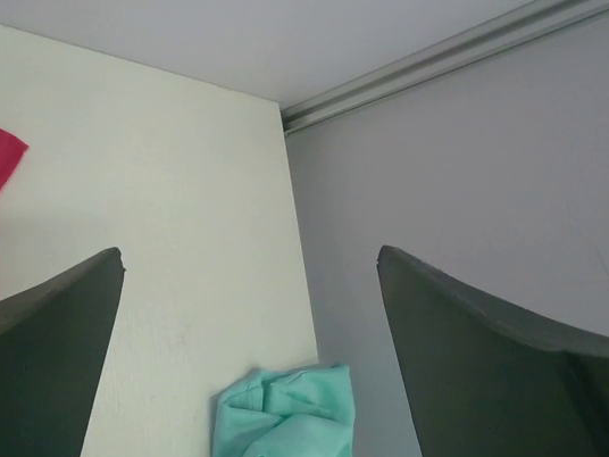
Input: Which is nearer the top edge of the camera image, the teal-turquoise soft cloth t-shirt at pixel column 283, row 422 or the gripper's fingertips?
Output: The gripper's fingertips are closer to the top edge than the teal-turquoise soft cloth t-shirt at pixel column 283, row 422.
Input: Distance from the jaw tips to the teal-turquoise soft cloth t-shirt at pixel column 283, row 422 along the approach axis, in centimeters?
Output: 2.7 cm.
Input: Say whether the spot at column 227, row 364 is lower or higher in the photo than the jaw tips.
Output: In the photo, the spot at column 227, row 364 appears lower than the jaw tips.
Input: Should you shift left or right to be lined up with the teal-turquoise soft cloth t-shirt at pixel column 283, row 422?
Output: Should be right.
